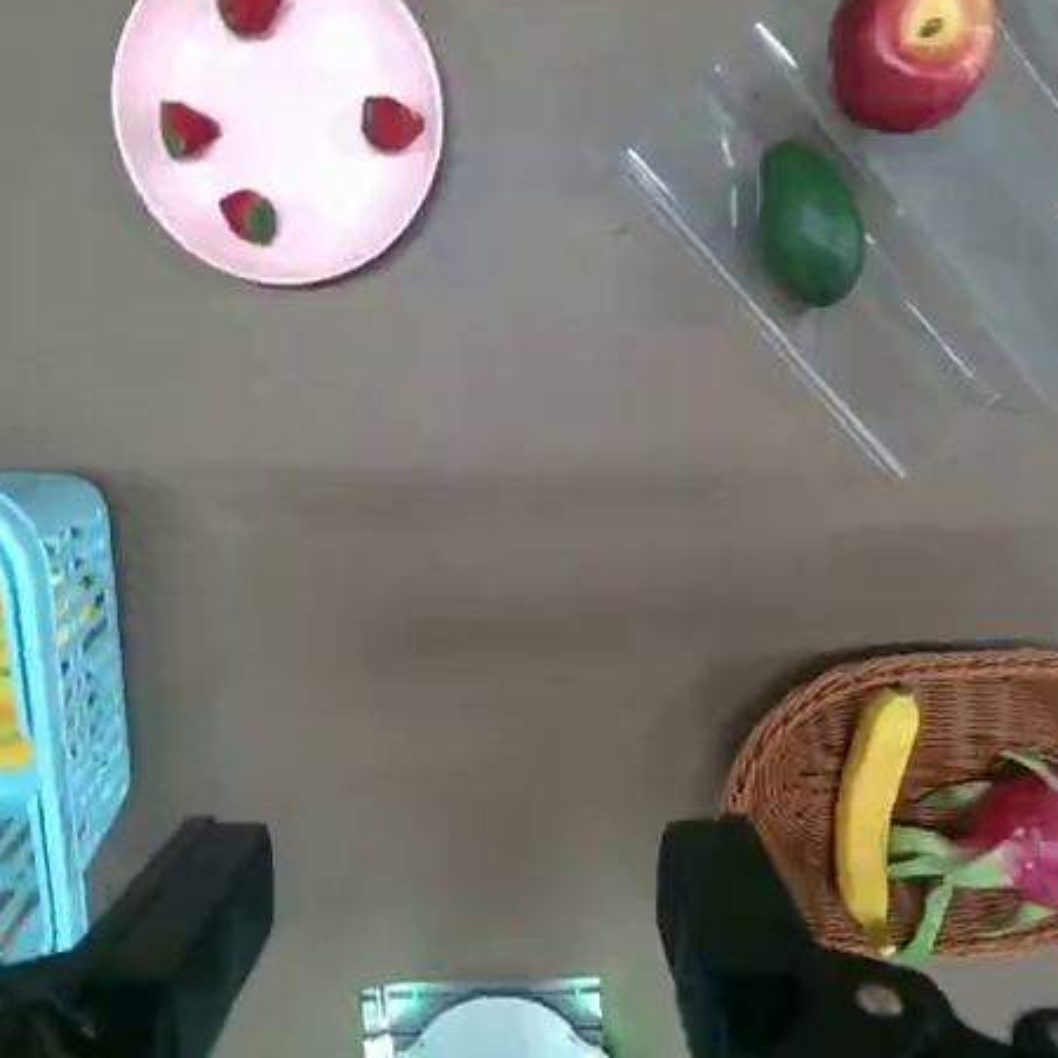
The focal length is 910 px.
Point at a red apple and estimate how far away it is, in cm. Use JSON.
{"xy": [913, 34], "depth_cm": 42.7}
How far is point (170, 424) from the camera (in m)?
0.618
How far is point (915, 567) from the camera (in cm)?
66.4
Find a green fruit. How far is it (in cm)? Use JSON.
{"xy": [809, 215], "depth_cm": 51.8}
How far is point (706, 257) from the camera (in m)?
0.601
